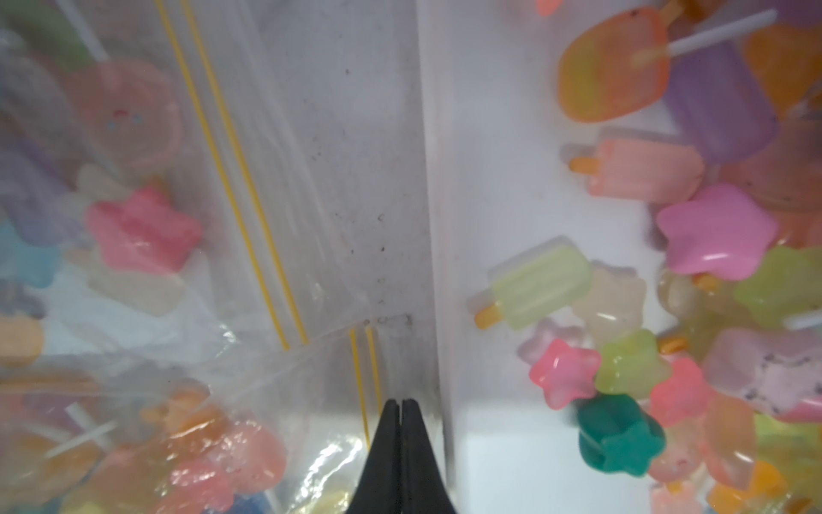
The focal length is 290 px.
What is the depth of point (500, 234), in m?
0.08
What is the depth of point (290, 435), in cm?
10.5
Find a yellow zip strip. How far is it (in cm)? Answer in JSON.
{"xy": [263, 223], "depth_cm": 8.4}
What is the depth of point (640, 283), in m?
0.09
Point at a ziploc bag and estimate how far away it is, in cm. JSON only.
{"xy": [152, 255], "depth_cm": 7.9}
